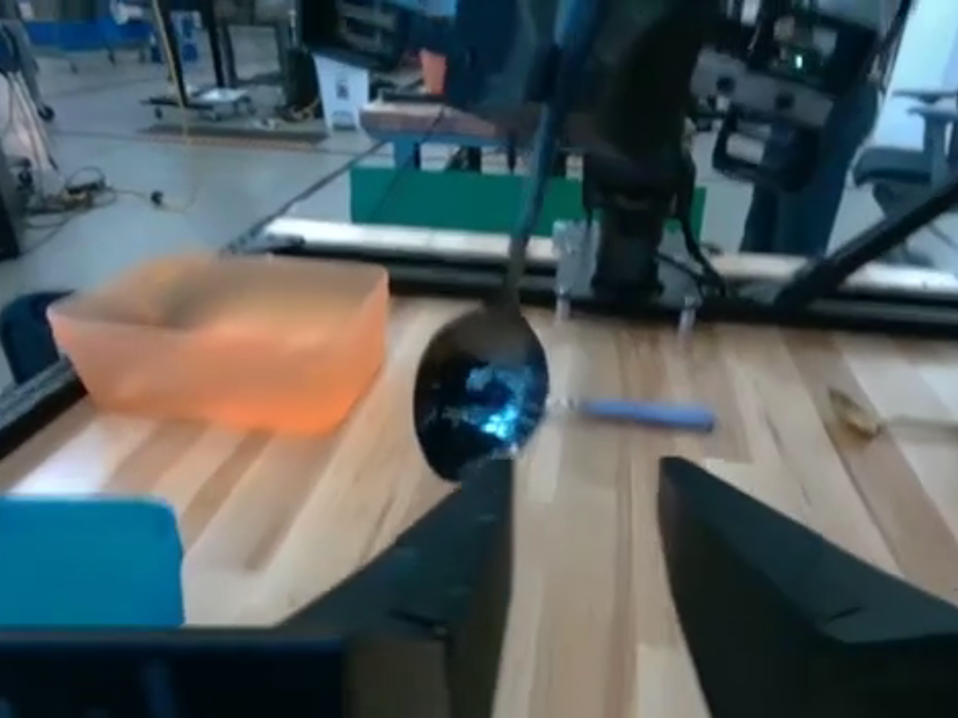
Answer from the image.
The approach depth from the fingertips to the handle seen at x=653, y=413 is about 31.0 cm.
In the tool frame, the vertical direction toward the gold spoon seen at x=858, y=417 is down.
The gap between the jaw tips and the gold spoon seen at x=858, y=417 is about 41.0 cm.
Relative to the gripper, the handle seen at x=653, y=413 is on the right.
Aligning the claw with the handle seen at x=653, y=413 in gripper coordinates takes 6.9 cm right and 11.9 cm down.
